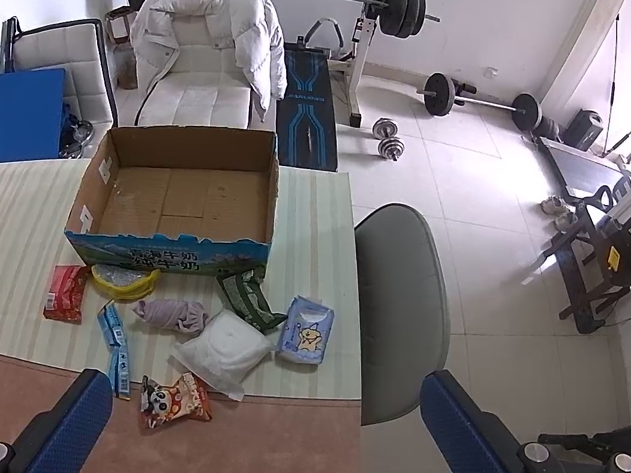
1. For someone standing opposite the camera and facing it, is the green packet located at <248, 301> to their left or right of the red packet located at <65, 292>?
left
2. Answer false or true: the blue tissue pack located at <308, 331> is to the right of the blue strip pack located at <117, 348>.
true
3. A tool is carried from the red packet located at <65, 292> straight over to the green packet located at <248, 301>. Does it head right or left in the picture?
right
